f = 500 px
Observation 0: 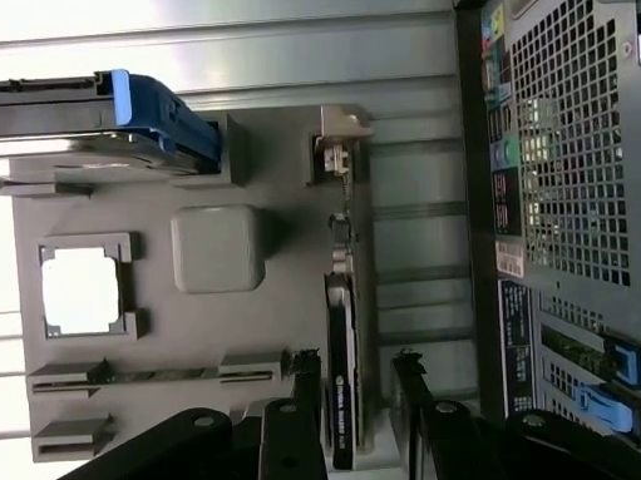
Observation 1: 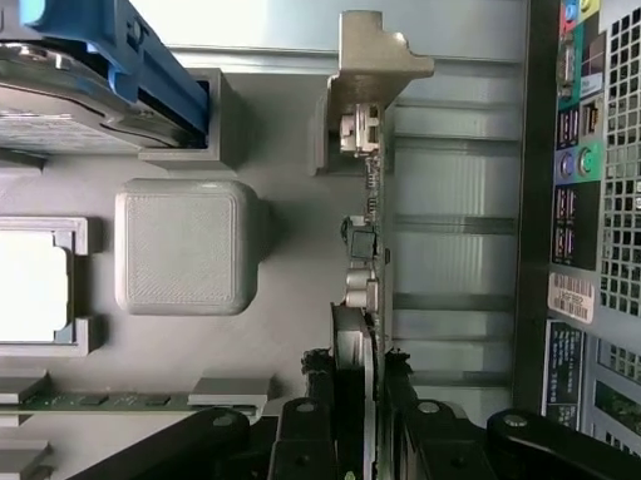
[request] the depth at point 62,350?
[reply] 23 cm
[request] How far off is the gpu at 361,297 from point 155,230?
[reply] 7 cm
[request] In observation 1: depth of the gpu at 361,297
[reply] 16 cm
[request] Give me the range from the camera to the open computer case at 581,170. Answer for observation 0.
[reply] 19 cm
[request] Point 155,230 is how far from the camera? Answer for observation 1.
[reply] 10 cm
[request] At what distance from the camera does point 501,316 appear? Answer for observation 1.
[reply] 25 cm
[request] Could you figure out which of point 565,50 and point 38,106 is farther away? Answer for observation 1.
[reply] point 565,50
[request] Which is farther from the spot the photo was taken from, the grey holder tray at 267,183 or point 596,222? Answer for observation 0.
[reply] the grey holder tray at 267,183
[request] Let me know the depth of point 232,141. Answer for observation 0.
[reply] 27 cm
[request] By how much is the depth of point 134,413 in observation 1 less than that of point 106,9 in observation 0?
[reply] 7 cm
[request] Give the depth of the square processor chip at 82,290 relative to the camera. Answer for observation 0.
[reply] 29 cm
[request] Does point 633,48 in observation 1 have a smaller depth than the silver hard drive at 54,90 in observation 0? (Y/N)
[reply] N
